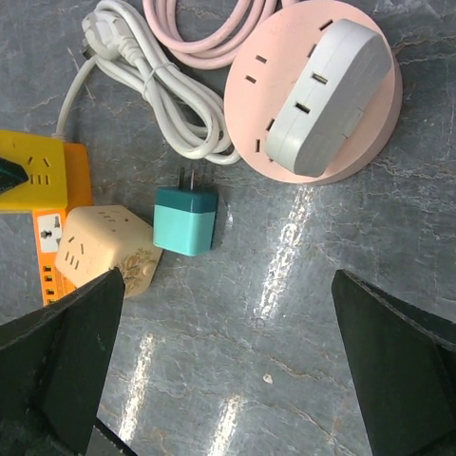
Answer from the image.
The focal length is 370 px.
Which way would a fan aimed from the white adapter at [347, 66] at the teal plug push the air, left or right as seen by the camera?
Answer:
left
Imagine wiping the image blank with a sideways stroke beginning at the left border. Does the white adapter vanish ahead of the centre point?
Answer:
no
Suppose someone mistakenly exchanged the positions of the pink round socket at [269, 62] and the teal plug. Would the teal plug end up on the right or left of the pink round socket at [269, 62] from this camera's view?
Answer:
right
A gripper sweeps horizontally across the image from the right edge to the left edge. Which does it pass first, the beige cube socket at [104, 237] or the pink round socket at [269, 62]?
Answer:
the pink round socket
